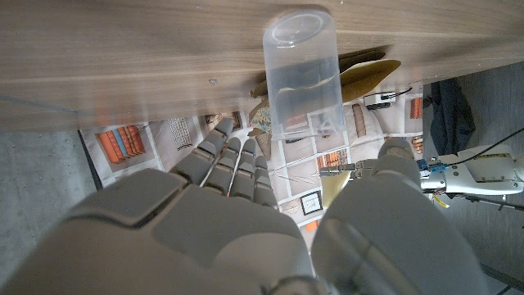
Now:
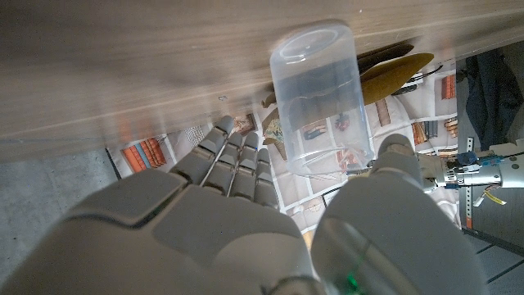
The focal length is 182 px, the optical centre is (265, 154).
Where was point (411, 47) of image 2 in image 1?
[383, 54]
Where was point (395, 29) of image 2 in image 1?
[370, 32]
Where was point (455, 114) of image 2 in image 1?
[421, 133]
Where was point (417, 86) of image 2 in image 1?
[390, 104]
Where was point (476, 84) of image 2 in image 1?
[438, 109]
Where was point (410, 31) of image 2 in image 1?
[382, 37]
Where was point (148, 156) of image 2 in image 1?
[126, 144]
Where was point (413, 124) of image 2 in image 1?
[385, 138]
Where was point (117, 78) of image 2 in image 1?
[118, 28]
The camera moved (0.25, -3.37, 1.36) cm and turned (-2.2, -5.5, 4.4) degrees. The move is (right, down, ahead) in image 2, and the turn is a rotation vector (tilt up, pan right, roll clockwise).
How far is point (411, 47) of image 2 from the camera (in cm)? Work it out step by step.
Match in image 1: (383, 54)
Lens distortion: small, but non-square pixels can throw off triangulation
Depth ≈ 25.3 cm
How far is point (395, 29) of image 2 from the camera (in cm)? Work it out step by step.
Match in image 1: (370, 32)
Lens distortion: small, but non-square pixels can throw off triangulation
Depth ≈ 17.4 cm
